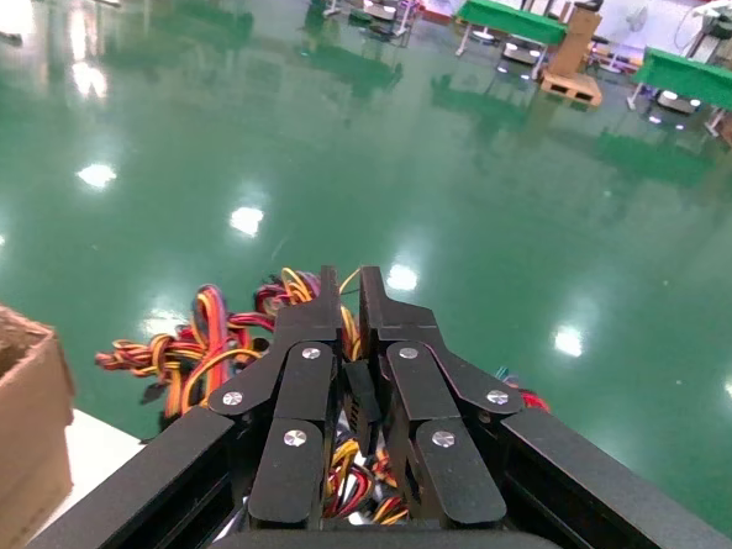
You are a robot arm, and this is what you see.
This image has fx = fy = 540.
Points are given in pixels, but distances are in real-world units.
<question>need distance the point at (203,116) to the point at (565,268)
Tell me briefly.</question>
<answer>I get 2.34 m.</answer>
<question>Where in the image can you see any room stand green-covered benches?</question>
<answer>(696,79)</answer>
